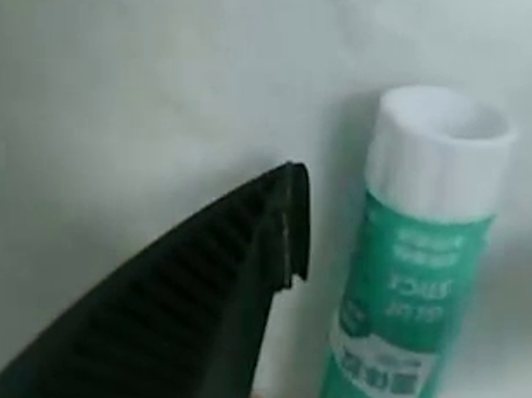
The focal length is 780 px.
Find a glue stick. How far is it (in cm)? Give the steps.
Location: (418, 276)
Edges: (344, 288), (462, 314)
Size in pixels = √((462 − 344)² + (314 − 288)²) = 121 px
Actual size ≈ 2.1 cm
Distance from the camera = focal length × actual size / size in pixels = 780 × 2.1 / 121 = 13.5 cm
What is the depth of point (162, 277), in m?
0.105
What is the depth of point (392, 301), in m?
0.134
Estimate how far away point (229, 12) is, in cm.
13.5
